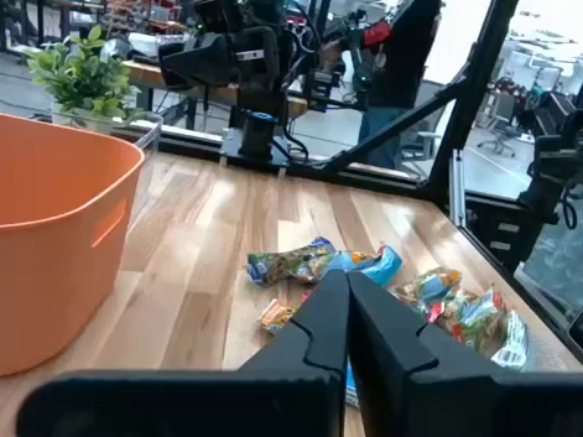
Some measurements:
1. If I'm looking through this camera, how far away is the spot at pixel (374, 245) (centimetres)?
56 centimetres.
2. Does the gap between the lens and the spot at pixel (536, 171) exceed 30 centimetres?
Yep.
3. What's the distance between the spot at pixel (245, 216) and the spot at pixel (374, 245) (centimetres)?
19 centimetres.
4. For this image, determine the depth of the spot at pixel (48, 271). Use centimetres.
24 centimetres.
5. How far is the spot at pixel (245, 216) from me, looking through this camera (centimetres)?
56 centimetres.
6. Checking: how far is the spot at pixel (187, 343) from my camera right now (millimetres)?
314 millimetres.
